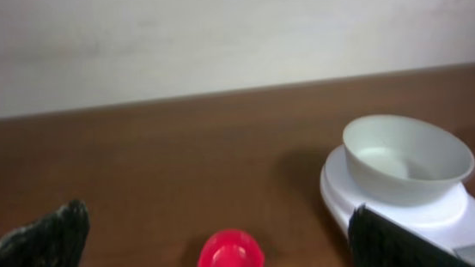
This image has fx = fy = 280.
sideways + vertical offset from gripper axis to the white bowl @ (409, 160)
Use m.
Right by 0.225m / down by 0.117m
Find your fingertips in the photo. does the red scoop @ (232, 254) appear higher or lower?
Lower
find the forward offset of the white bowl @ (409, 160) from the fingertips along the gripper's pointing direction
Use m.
Approximately 0.210m
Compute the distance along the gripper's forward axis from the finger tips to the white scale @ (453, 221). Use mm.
Approximately 132mm
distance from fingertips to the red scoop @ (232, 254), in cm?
Approximately 20.3cm
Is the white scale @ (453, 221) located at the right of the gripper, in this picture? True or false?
True
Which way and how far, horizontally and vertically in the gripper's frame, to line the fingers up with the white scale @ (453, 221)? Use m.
Right by 0.227m / down by 0.137m
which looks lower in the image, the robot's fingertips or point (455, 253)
Point (455, 253)
